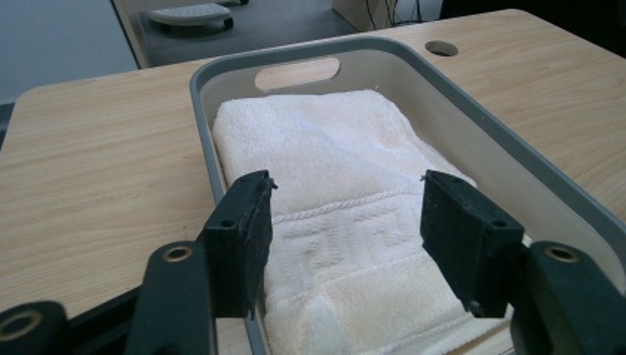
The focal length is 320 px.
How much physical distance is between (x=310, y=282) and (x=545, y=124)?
35.6 cm

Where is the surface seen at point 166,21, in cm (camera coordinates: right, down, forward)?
(-75.6, -80.6, 165.2)

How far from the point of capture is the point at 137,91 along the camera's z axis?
1.259ft

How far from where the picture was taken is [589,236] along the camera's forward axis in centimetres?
17.9

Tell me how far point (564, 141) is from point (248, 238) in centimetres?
40.2

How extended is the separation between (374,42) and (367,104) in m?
0.068

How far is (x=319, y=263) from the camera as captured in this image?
0.575 ft

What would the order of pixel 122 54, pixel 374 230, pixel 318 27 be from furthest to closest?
pixel 318 27 → pixel 122 54 → pixel 374 230

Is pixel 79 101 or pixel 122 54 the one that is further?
pixel 122 54

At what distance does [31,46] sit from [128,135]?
1131mm

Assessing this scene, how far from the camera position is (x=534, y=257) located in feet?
0.209

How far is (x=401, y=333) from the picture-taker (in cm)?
16.1

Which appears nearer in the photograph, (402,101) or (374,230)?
(374,230)

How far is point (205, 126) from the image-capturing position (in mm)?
211

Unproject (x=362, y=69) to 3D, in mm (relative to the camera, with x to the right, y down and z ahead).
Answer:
(49, -107, 317)

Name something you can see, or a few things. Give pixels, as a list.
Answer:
- woven border band (347,222)

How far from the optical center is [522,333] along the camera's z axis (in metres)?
0.066

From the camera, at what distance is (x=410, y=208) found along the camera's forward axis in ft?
0.645
